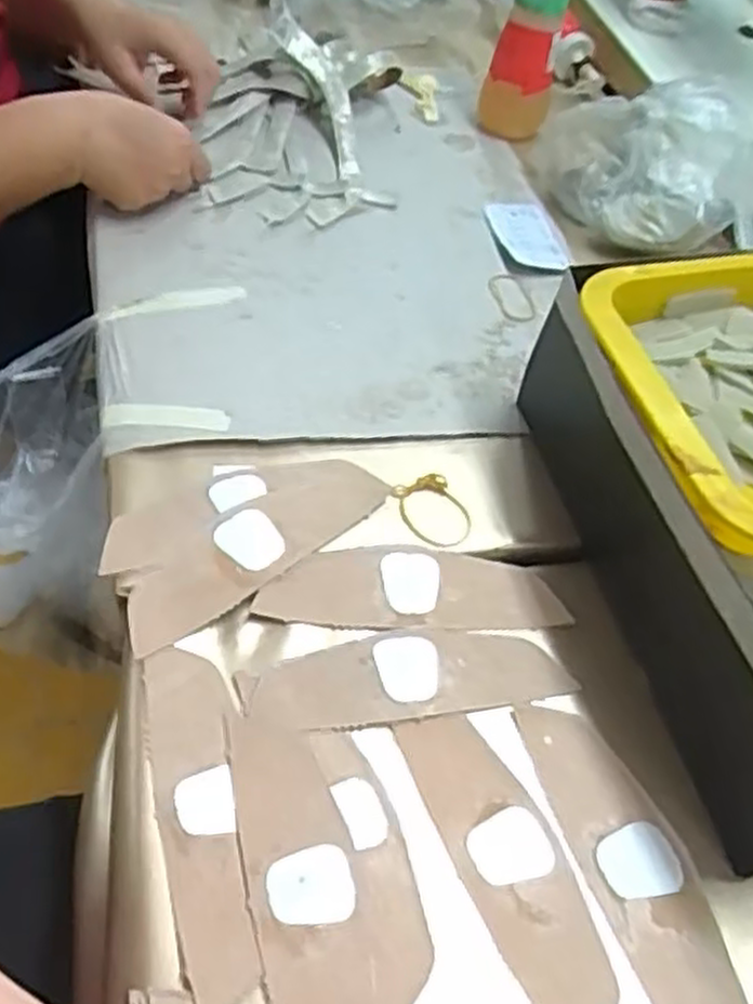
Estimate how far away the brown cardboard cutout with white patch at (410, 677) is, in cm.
46.5
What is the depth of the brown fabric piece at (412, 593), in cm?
50.1
